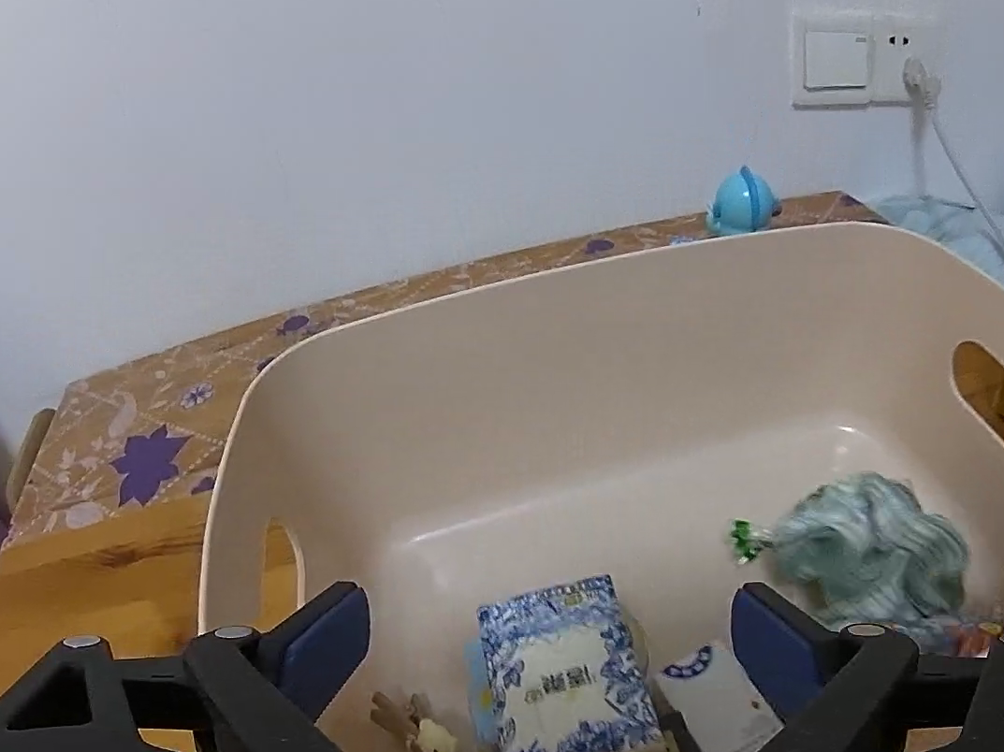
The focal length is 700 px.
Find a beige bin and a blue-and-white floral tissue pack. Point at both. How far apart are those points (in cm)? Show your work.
Beige bin: pixel (452, 453), depth ≈ 31.1 cm
Blue-and-white floral tissue pack: pixel (572, 702), depth ≈ 19.4 cm
Offset in the image plane ≈ 8.6 cm
Depth offset = 31.1 - 19.4 = 11.7 cm
Straight-line distance = √(offset in the image plane² + depth offset²) = √(8.6² + 11.7²) = 14.5 cm
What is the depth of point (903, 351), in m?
0.304
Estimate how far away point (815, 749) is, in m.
0.068
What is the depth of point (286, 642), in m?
0.106
